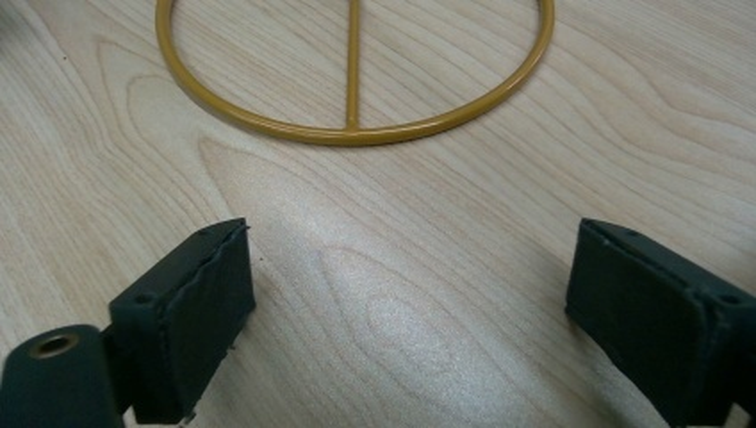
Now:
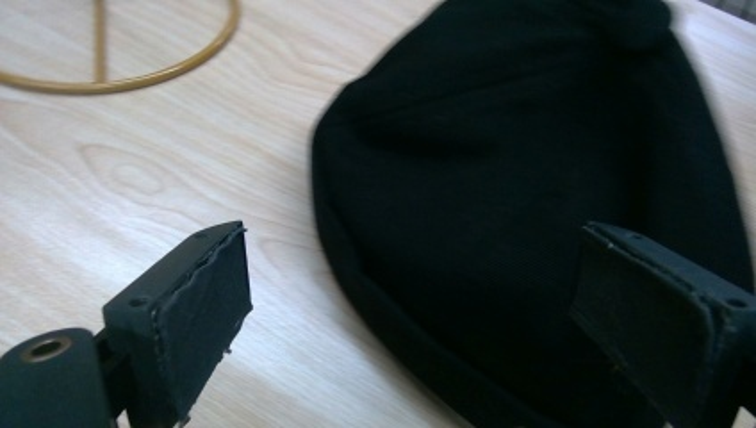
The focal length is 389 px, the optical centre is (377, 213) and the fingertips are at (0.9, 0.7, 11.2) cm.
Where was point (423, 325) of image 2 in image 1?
out of view
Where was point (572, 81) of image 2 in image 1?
out of view
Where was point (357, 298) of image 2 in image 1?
out of view
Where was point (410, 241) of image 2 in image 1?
out of view
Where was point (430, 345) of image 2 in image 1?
out of view
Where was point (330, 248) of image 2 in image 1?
out of view
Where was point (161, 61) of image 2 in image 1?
[439, 92]
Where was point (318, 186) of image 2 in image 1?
out of view
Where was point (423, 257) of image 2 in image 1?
out of view
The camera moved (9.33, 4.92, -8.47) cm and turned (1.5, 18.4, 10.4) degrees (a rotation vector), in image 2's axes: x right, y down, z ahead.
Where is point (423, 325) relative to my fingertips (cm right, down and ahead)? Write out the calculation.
In image 1: out of view, so can't triangulate
Depth: about 14.8 cm
Right of the camera = (x - centre x) * depth / focal length = (423 - 377) * 14.8 / 389 = 1.8 cm
Down from the camera = (y - centre y) * depth / focal length = (325 - 213) * 14.8 / 389 = 4.3 cm
Offset = (right, down, depth) - fingertips = (1.8, 4.3, 14.8) - (0.9, 0.7, 11.2) = (0.9, 3.6, 3.6) cm
Is that point where the fingertips would close? no
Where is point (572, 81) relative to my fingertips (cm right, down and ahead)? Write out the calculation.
In image 1: out of view, so can't triangulate
Depth: about 14.4 cm
Right of the camera = (x - centre x) * depth / focal length = (572 - 377) * 14.4 / 389 = 7.2 cm
Down from the camera = (y - centre y) * depth / focal length = (81 - 213) * 14.4 / 389 = -4.9 cm
Offset = (right, down, depth) - fingertips = (7.2, -4.9, 14.4) - (0.9, 0.7, 11.2) = (6.3, -5.6, 3.2) cm
Is that point where the fingertips would close? no
